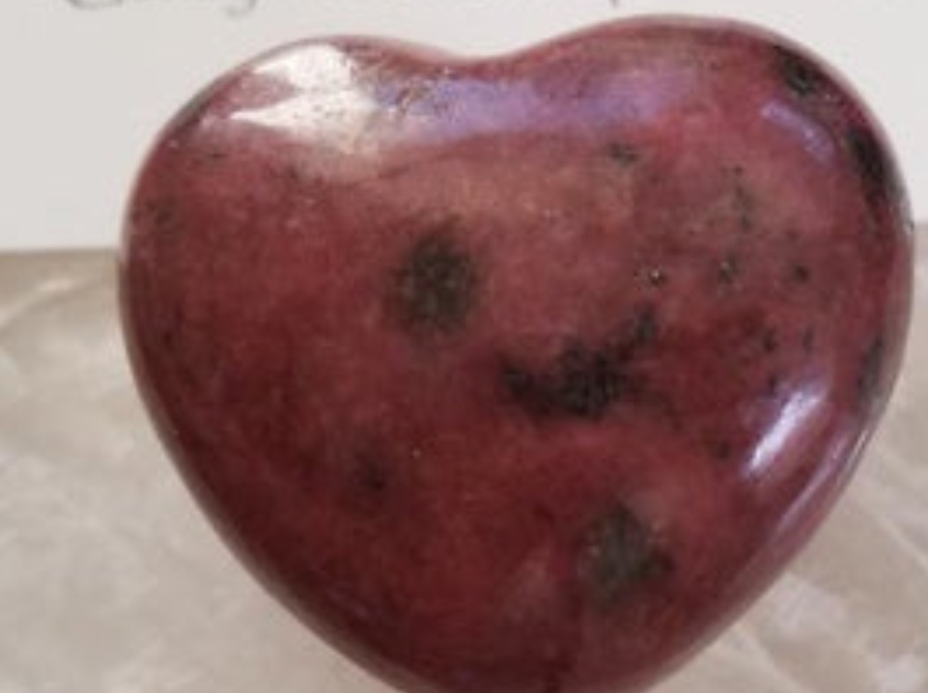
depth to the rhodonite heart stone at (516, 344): 0.167 m
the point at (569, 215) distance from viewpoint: 0.169 m
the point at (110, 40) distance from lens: 0.213 m
